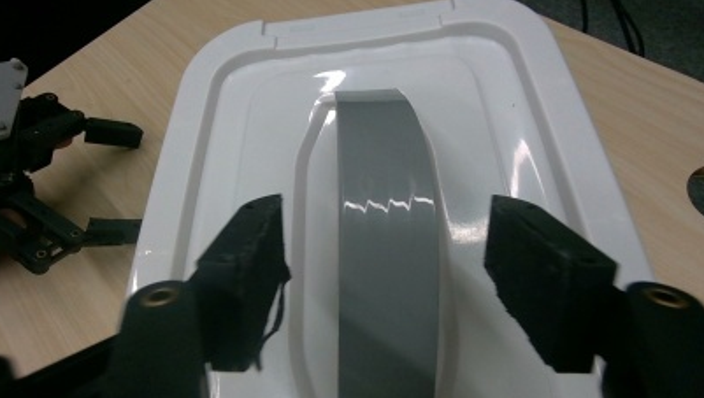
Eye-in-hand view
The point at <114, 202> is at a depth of 314 mm.
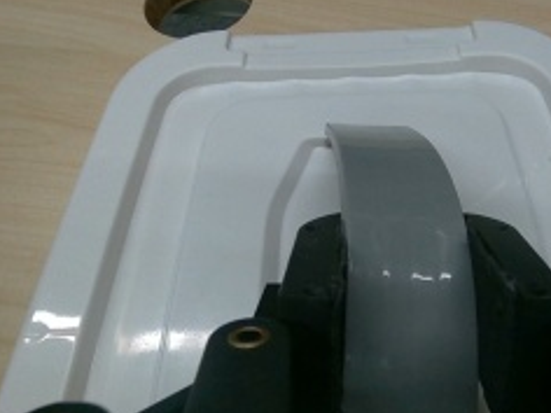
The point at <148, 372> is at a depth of 161 mm.
